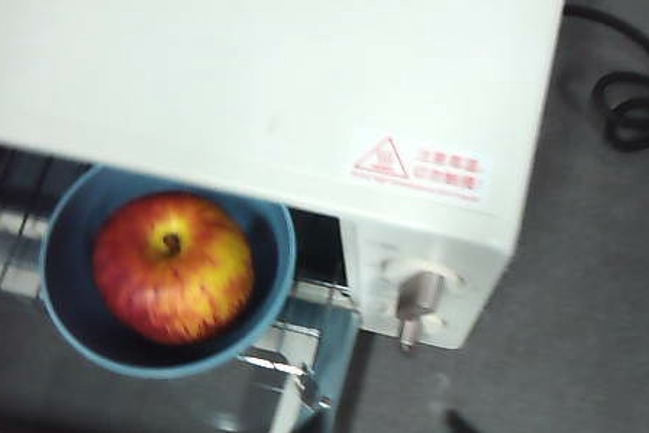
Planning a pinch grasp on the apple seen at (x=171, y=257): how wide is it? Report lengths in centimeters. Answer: 7.1 centimeters
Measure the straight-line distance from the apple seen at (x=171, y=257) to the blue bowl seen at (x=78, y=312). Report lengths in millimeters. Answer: 47 millimeters
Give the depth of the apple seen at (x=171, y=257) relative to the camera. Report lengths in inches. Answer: 11.3 inches
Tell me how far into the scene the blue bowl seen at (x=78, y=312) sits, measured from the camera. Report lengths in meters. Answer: 0.289 meters
